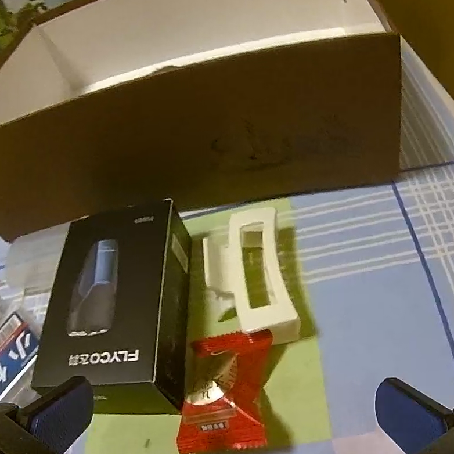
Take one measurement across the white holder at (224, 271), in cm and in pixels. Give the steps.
Real span ~ 4.2 cm
Opposite edges: (208, 288), (280, 273)
Span in the image = sqrt((280 - 208)**2 + (288 - 273)**2) = 74 px
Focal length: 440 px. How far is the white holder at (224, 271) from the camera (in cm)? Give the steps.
Depth = focal length * real span / span in the image = 440 * 4.2 / 74 = 25.0 cm
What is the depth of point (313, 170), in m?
0.283
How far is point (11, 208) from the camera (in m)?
0.318
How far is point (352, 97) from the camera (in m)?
0.228
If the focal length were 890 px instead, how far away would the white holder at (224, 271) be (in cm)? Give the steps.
Depth = focal length * real span / span in the image = 890 * 4.2 / 74 = 50.5 cm
